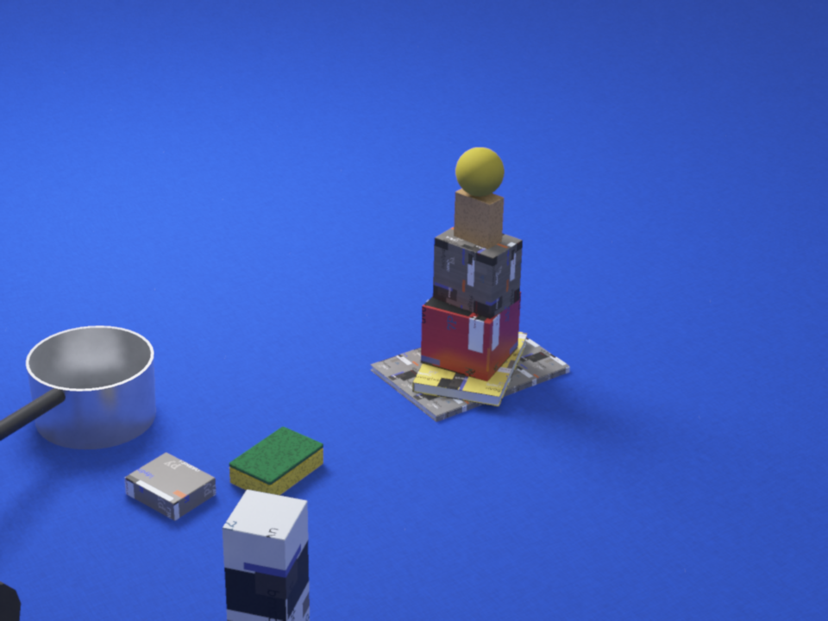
More than 1 m between the camera and the sponge seen at (276, 462)?
a: No
b: Yes
Answer: b
Estimate the camera's range to pixel (15, 354).
a: 1.05 m
b: 2.31 m
Answer: b
is pixel (147, 473) closer than 0.9 m to the camera
a: Yes
b: No
Answer: b
For this image, determine the depth of the box seen at (170, 486).
a: 1.98 m
b: 0.91 m
Answer: a
From the camera, how far is pixel (587, 392)?
a: 2.24 m
b: 1.03 m
Answer: a
Could you estimate how far pixel (467, 58) is from the camera?
a: 8.95 m
b: 14.45 m
c: 5.55 m
d: 3.44 m
Answer: d
Estimate the true distance between the sponge seen at (276, 462) and the box seen at (170, 486).
a: 0.08 m
b: 0.02 m
c: 0.14 m
d: 0.04 m
Answer: c
